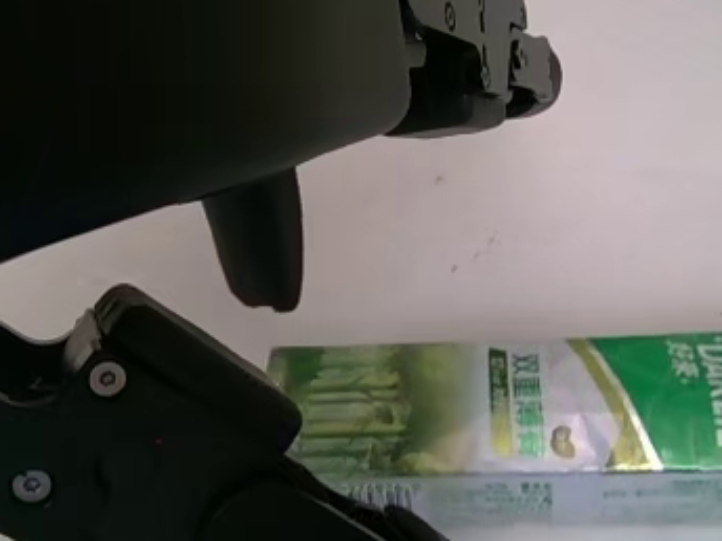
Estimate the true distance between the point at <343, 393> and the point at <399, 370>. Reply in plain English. Around 0.5 inches, point to point.
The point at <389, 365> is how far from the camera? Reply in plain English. I'd say 6.3 inches.
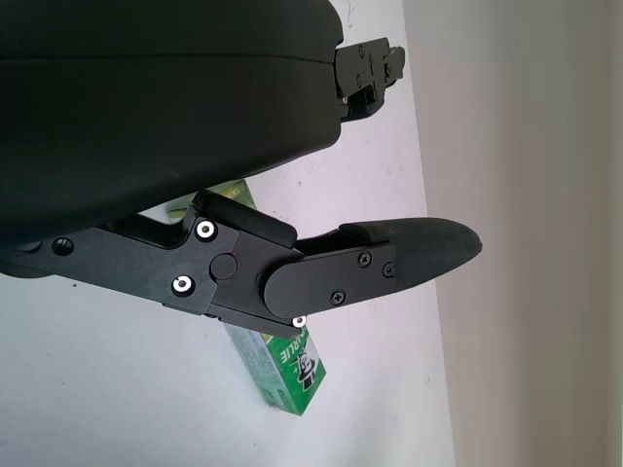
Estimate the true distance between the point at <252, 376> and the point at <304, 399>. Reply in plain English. Around 0.7 inches, point to point.
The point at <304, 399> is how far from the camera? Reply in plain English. I'd say 4.9 inches.
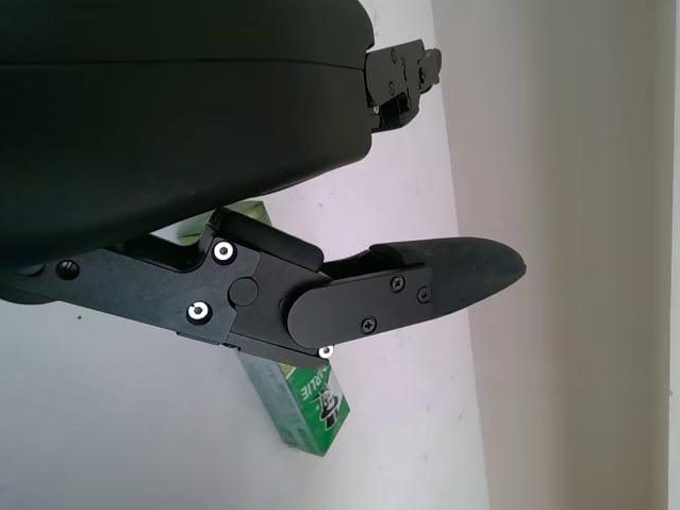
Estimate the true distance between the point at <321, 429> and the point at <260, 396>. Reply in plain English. Around 0.8 inches, point to point.
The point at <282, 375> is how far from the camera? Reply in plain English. I'd say 4.4 inches.
